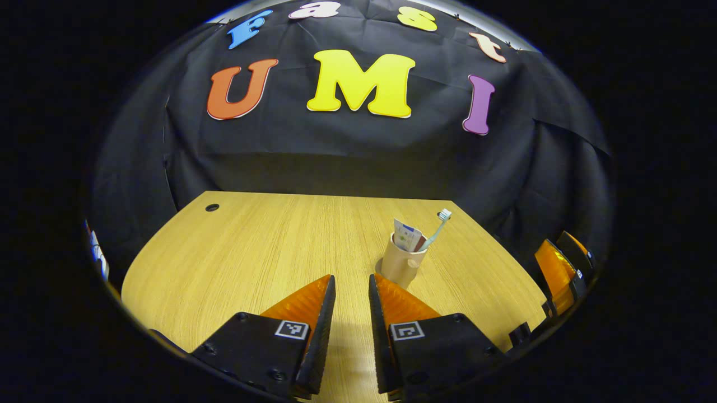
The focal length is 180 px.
**Looking at this photo, what's the depth of pixel (x=262, y=243)? Tell me briefly.**
Around 0.355 m.

**When you look at this photo, can you tell me which of the two, pixel (x=370, y=215) or pixel (x=427, y=204), is positioned farther away from the camera that took it? Answer in a sentence.**
Pixel (x=427, y=204) is farther.

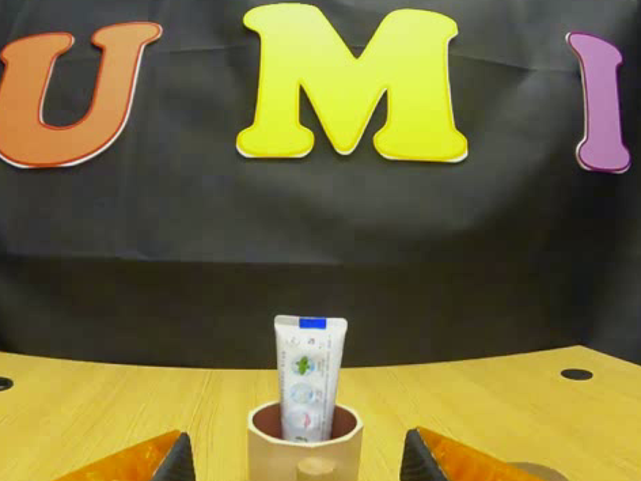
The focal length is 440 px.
**Looking at this photo, what's the depth of pixel (x=91, y=131)? Tell me briefly.**
Around 0.549 m.

**When you look at this photo, can you tell me which of the two, pixel (x=136, y=461) or pixel (x=467, y=205), is positioned farther away from the camera that took it? Answer in a sentence.**
Pixel (x=467, y=205) is farther.

